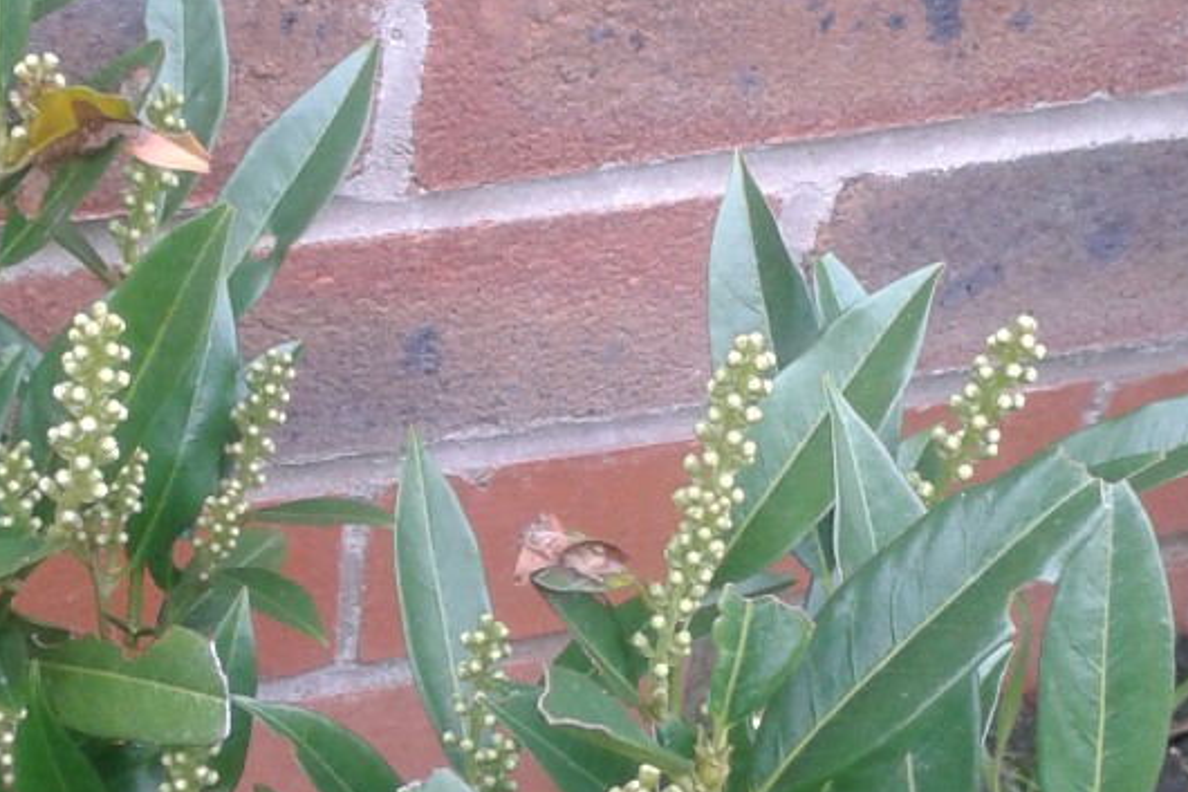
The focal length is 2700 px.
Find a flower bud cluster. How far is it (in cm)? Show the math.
Position in the image: (707, 505)
Edge pixels: (653, 707), (756, 335)
Apparent span = sqrt((756 - 653)**2 + (707 - 335)**2) = 386 px
Real span ~ 7.1 cm
Depth = focal length * real span / apparent span = 2700 * 7.1 / 386 = 49.7 cm
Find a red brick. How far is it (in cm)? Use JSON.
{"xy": [819, 21], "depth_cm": 83.4}
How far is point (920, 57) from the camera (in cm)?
85.5
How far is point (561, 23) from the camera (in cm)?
80.3
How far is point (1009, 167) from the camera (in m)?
0.90
